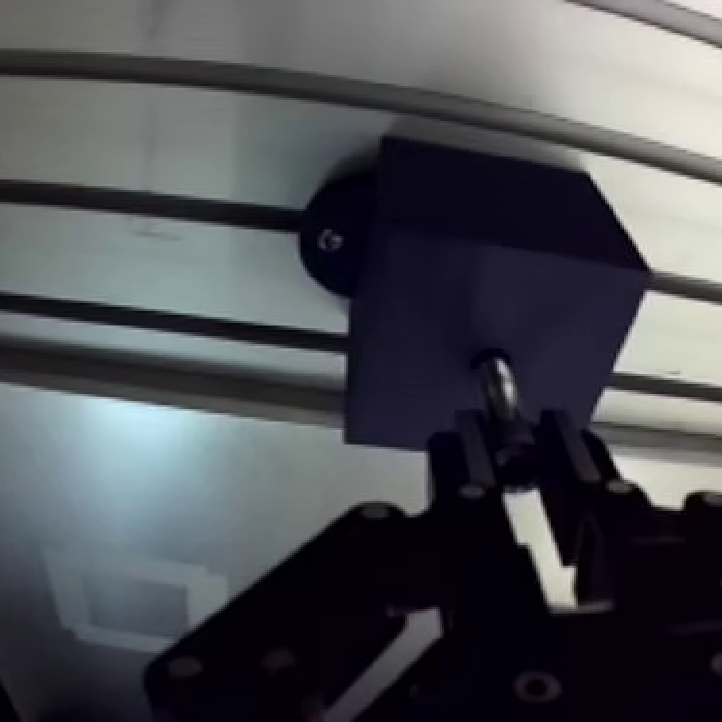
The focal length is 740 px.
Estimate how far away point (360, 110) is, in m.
0.23
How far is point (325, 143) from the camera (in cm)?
23.8
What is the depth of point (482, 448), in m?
0.16
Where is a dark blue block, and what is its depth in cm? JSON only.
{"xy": [475, 269], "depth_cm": 19.0}
